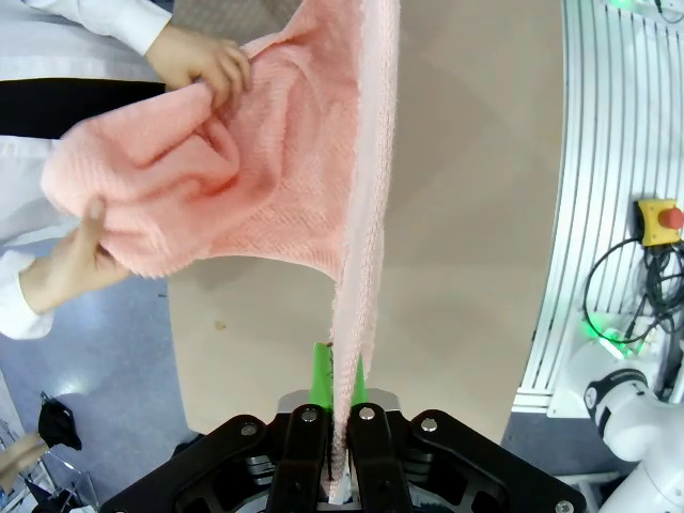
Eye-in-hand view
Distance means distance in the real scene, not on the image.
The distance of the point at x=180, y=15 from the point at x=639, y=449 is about 97.3 cm.
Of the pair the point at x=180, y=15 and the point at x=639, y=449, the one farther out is the point at x=180, y=15.
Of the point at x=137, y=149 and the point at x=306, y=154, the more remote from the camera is the point at x=306, y=154.
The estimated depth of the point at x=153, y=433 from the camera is 198.5 cm.
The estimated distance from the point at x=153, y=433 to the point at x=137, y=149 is 216.9 cm.
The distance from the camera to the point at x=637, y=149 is 54.1 cm.
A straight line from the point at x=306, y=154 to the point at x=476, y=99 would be 23.9 cm long.
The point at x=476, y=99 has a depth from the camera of 46.3 cm.
